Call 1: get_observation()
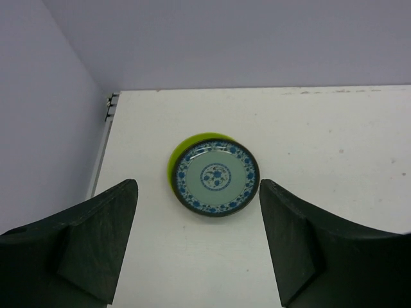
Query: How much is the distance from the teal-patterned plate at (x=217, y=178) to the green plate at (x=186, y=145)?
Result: 8.9 centimeters
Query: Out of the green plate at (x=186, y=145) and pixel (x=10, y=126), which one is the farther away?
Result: The green plate at (x=186, y=145)
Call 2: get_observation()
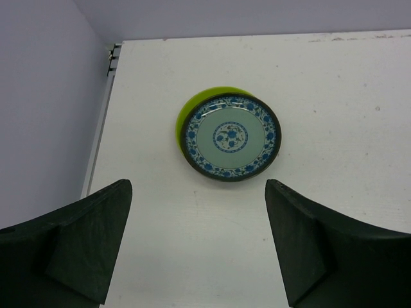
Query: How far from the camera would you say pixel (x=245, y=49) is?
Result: 46.6 centimeters
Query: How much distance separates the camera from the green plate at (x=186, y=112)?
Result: 41.3 centimeters
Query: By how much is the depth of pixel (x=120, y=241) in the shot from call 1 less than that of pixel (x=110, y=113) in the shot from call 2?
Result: 33.6 centimeters
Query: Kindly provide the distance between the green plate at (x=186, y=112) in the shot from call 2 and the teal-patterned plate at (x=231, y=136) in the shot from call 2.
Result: 8.7 centimeters
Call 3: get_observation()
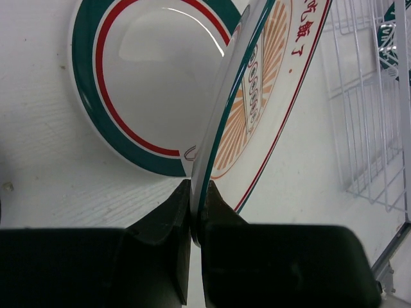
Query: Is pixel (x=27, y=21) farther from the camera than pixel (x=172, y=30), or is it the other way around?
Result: Pixel (x=172, y=30)
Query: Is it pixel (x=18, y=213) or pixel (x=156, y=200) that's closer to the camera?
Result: Pixel (x=18, y=213)
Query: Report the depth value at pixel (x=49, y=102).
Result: 19.1 centimeters
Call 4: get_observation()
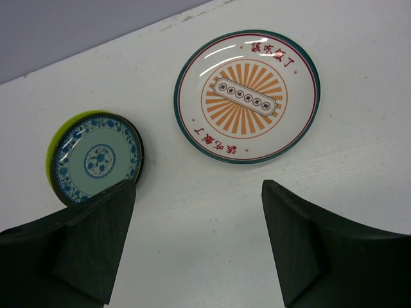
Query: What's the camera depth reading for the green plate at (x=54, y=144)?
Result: 38.4 centimeters
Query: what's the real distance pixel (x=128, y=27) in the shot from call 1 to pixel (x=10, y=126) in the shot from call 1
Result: 24.9 centimeters
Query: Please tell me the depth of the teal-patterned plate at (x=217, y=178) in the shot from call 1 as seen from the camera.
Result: 43.6 centimeters
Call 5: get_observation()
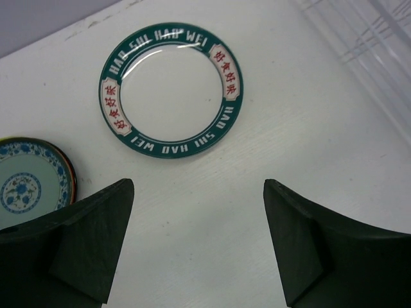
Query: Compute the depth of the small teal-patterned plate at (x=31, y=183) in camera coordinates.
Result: 32.9 centimeters
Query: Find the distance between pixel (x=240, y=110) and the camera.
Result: 37.4 centimeters
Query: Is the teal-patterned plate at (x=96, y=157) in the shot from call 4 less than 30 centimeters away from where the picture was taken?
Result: No
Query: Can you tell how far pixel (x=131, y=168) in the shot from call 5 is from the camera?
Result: 35.8 centimeters
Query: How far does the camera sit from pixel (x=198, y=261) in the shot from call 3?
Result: 28.5 centimeters
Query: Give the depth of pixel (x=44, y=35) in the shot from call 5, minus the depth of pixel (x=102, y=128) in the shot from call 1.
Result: -16.8 centimeters
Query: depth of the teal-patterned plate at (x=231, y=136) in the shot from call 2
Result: 38.7 centimeters
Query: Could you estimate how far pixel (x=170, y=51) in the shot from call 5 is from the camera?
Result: 37.5 centimeters
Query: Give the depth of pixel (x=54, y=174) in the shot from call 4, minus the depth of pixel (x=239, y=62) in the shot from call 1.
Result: -11.9 centimeters
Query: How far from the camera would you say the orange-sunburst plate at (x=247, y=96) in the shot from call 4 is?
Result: 37.1 centimeters
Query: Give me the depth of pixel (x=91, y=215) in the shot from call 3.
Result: 21.5 centimeters
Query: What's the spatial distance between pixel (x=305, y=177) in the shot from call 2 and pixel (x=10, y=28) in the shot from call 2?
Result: 44.5 centimeters
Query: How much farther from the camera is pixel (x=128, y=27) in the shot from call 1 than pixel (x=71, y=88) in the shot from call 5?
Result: 6.4 centimeters
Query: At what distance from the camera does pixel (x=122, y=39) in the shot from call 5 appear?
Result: 39.1 centimeters
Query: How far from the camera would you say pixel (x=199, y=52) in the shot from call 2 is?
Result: 47.8 centimeters
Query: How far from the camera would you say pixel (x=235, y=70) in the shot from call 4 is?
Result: 38.1 centimeters
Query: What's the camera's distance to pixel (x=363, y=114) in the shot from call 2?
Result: 39.6 centimeters
